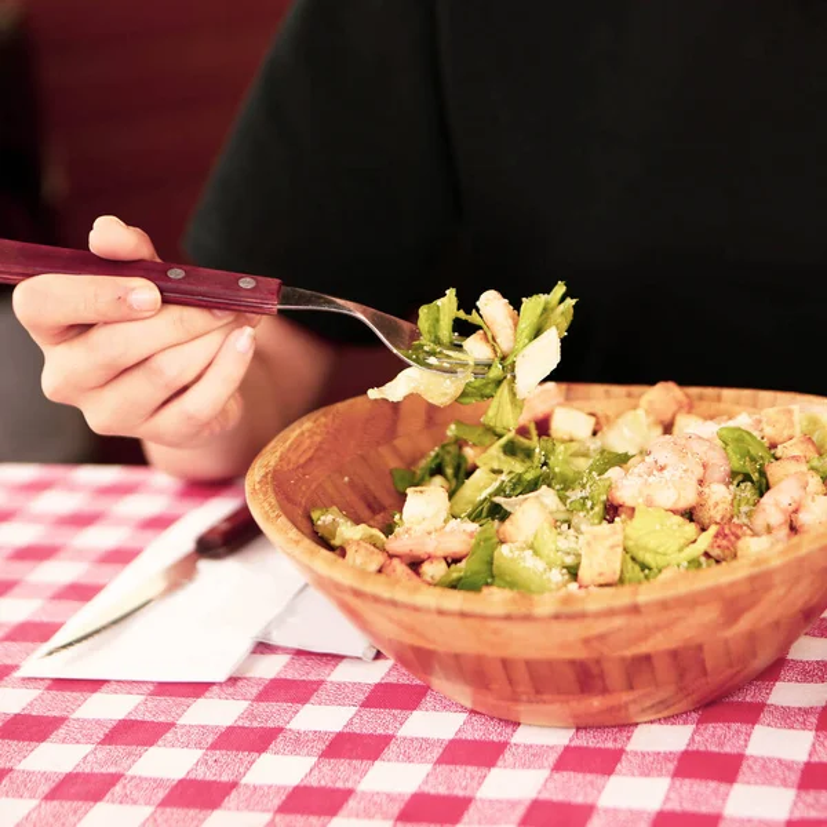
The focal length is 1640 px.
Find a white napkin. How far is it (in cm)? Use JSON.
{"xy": [201, 616], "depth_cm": 72.8}
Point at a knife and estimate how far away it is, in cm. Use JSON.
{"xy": [170, 576], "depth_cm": 75.7}
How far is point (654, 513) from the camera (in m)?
0.631
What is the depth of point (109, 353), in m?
0.712
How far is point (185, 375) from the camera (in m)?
0.734
